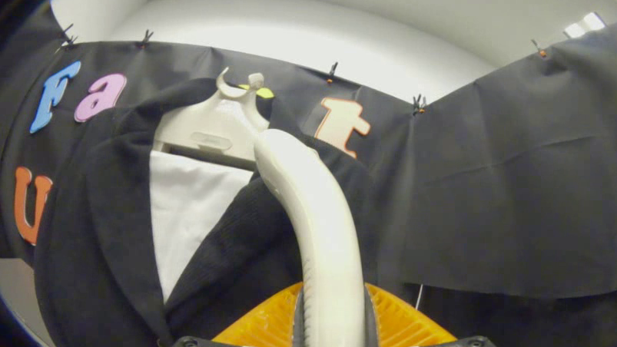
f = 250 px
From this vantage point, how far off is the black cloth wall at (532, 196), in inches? 14.2 in
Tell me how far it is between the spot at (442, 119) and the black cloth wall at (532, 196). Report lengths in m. 0.484 m
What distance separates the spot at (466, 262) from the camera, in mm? 485 mm
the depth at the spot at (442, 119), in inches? 29.9 in
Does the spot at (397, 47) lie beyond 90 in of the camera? nope
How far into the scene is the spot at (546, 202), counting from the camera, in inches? 12.6 in
